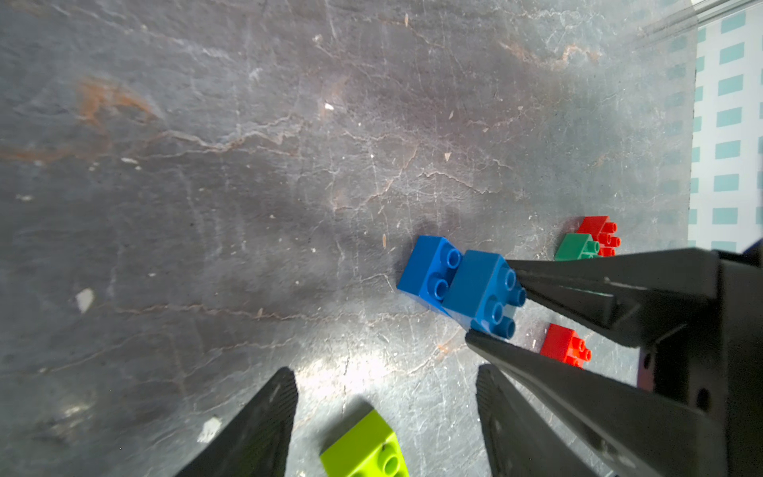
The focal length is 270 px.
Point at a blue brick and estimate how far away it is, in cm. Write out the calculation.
Position in the image: (435, 257)
Opposite edges: (422, 304), (448, 241)
Size in pixels = sqrt((448 - 422)^2 + (304 - 241)^2) = 68 px
Actual size: about 3.3 cm
Distance = focal length * actual size / size in pixels = 270 * 3.3 / 68 = 13.1 cm
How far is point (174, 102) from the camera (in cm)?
9.4
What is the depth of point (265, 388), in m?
0.081
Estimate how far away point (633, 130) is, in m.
0.339
